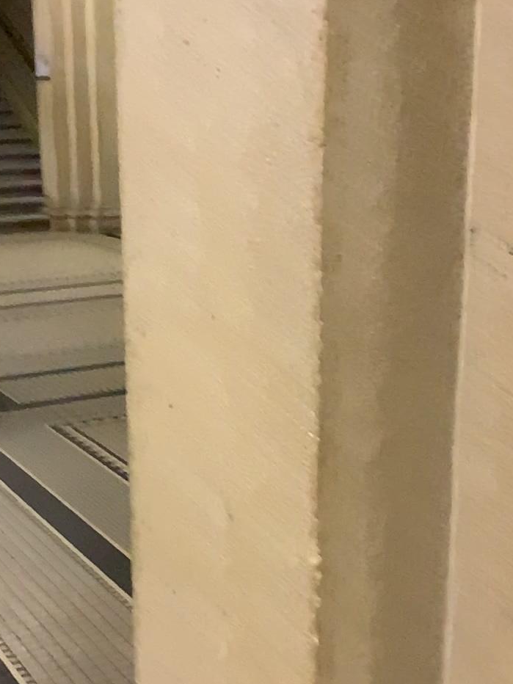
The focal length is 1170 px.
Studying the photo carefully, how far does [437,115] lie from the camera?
4.16ft

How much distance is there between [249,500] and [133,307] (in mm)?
396

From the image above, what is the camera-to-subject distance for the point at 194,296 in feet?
4.88

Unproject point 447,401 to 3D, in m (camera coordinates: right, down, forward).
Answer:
(0.22, 0.07, 1.36)

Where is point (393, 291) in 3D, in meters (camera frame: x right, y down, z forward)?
(0.15, -0.05, 1.28)

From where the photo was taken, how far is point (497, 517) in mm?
1318

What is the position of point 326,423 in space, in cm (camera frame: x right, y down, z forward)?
(8, 9, 128)

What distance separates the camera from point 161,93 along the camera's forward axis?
1512 mm

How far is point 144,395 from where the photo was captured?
65.8 inches

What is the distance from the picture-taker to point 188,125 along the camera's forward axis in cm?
145

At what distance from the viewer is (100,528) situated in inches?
166

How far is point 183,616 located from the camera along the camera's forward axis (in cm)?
164

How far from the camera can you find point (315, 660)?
1348 millimetres
